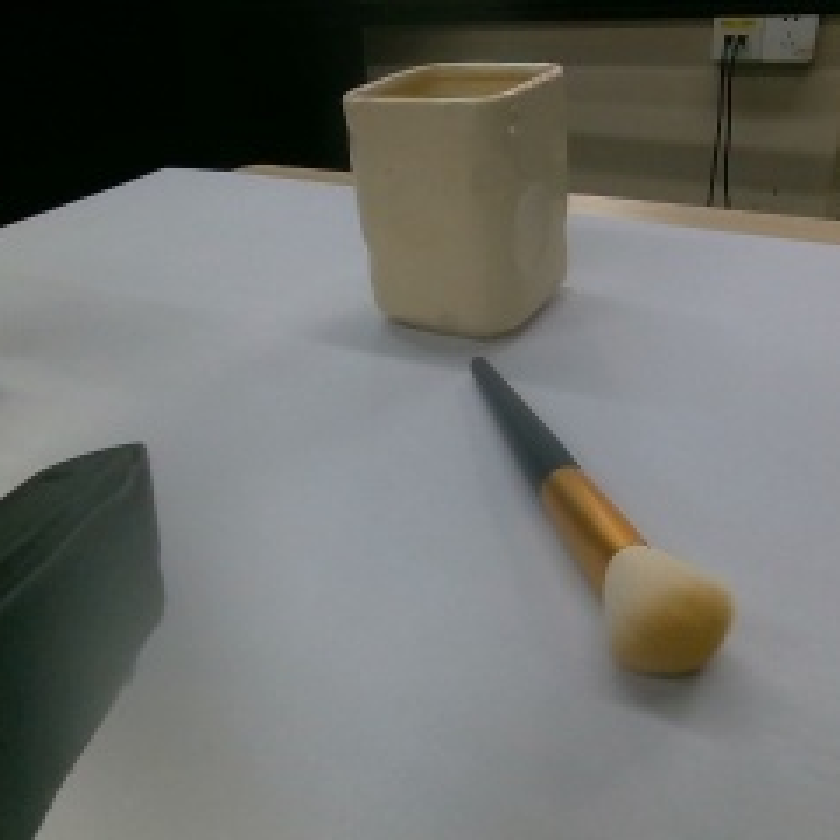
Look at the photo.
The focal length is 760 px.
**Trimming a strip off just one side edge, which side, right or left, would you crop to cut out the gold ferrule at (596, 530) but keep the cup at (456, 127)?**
right

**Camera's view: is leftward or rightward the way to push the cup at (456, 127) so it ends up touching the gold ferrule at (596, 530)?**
rightward

